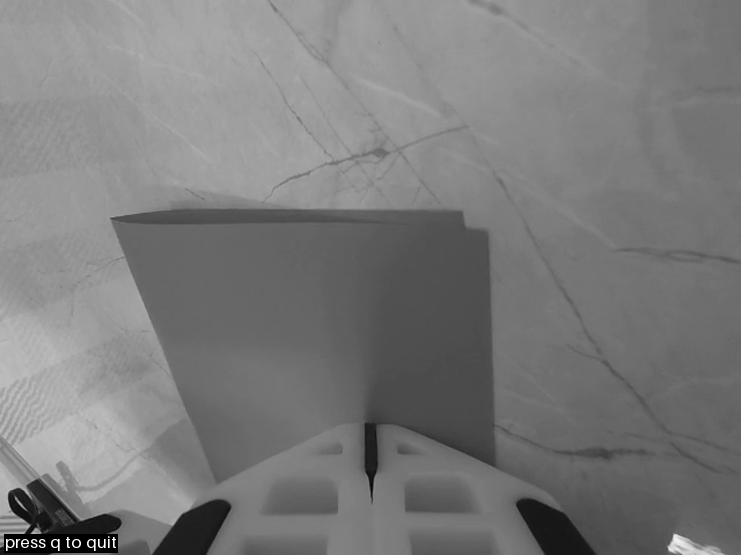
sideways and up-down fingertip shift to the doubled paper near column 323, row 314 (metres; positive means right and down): (-0.009, -0.028)
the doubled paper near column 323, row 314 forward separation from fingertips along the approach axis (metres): 0.007
